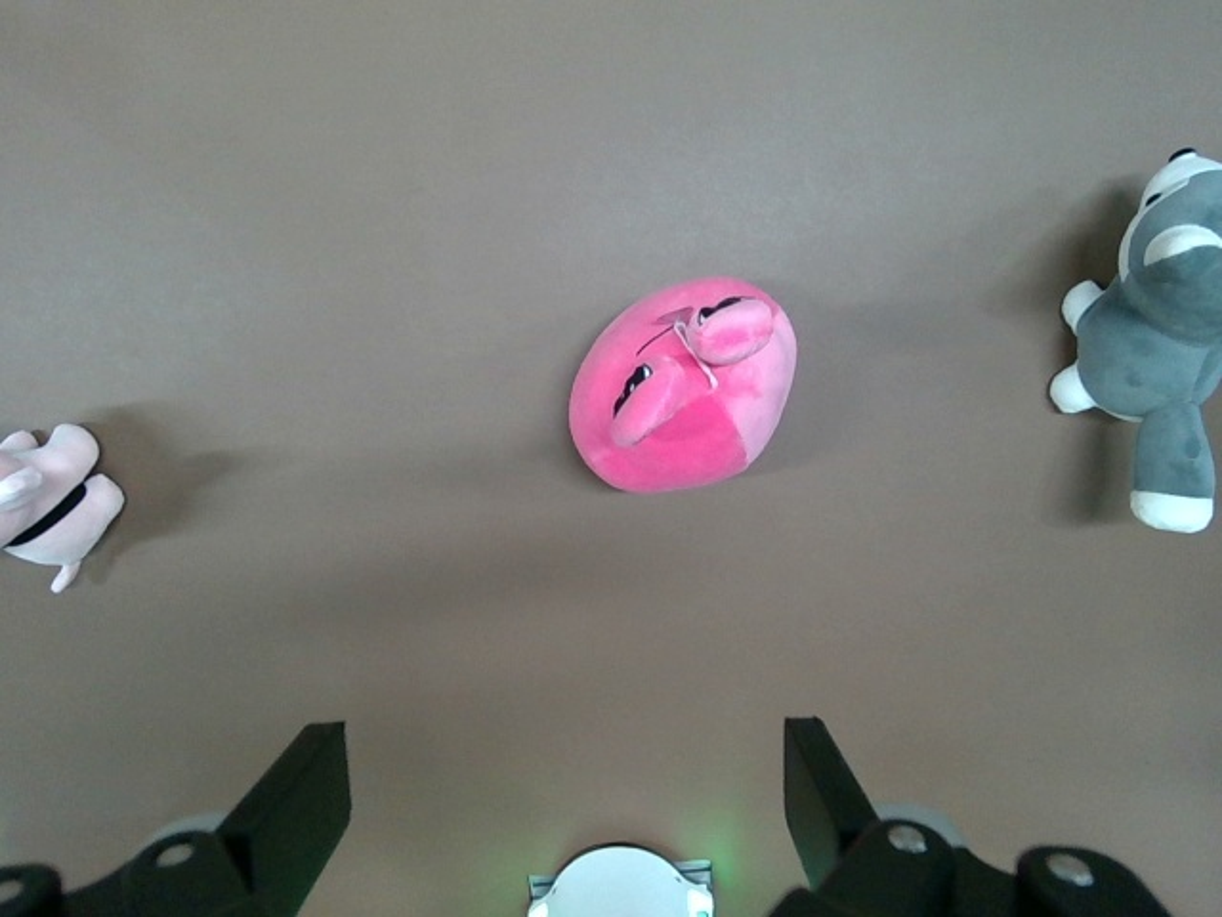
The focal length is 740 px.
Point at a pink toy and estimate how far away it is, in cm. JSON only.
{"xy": [680, 390], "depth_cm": 48.7}
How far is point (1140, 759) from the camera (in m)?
0.72
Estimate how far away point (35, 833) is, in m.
0.75
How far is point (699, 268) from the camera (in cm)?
63.3
